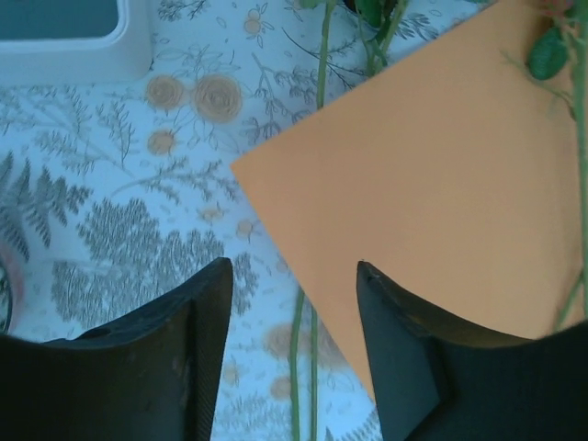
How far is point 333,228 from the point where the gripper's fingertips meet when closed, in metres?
0.154

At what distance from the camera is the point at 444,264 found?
12.22 inches

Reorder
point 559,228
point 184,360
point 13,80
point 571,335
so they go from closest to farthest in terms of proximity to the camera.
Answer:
point 571,335 < point 184,360 < point 13,80 < point 559,228

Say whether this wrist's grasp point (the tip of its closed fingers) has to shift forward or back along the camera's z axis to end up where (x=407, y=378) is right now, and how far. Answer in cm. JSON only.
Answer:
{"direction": "back", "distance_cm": 6.8}

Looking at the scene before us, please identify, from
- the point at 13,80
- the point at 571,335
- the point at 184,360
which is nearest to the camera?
the point at 571,335

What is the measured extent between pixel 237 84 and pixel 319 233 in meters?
0.138

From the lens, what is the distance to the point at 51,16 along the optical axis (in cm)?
21.6

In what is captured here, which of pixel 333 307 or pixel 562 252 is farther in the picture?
pixel 562 252

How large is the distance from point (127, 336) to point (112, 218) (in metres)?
0.233

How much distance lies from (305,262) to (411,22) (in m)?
0.223

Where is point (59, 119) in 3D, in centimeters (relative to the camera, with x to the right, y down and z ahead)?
(-17.6, -7.7, 27.2)

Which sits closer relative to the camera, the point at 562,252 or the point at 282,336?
the point at 282,336

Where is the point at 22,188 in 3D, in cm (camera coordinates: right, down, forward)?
(-20.3, -2.5, 26.9)

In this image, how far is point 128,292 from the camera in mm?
280

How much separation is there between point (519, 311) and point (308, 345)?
19.3 cm

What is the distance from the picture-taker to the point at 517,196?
31.8 cm

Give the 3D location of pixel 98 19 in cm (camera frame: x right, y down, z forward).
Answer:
(-11.8, -12.4, 21.9)

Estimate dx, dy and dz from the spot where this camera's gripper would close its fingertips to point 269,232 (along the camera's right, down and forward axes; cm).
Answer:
(-1.8, -0.9, 13.9)

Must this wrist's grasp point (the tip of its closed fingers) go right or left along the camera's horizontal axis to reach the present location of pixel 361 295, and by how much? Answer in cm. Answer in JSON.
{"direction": "right", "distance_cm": 2.5}

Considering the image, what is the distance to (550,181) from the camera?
32.2 centimetres

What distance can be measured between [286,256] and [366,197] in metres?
0.083

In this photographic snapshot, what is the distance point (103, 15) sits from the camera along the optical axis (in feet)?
0.718

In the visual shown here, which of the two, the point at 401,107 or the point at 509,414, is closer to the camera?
the point at 509,414

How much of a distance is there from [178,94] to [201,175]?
0.217 ft

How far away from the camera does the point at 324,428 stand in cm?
30.1

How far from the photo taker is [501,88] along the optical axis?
31.5 cm

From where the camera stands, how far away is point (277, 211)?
0.957ft
